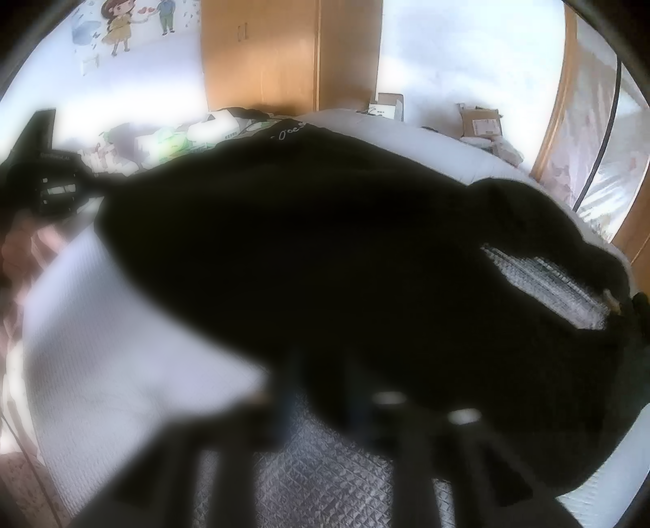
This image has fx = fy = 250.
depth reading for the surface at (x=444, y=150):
14.1 in
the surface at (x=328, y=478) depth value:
3.5 in
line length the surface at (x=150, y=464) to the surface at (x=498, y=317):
7.6 in
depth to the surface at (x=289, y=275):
6.4 in
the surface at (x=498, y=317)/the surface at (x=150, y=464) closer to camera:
the surface at (x=150, y=464)
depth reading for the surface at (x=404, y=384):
4.5 in
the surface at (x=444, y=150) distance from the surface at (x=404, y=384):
16.5 in
